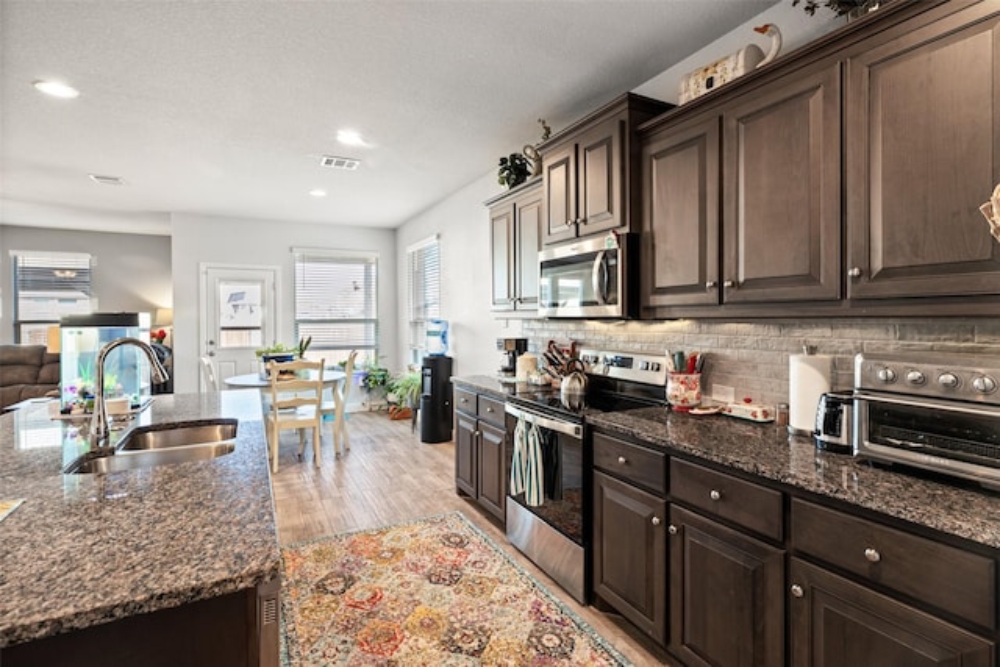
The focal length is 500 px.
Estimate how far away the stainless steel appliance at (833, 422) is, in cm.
157.2
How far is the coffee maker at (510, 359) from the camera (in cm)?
396.7
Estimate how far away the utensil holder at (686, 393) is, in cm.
234.8
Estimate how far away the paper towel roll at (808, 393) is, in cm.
181.2
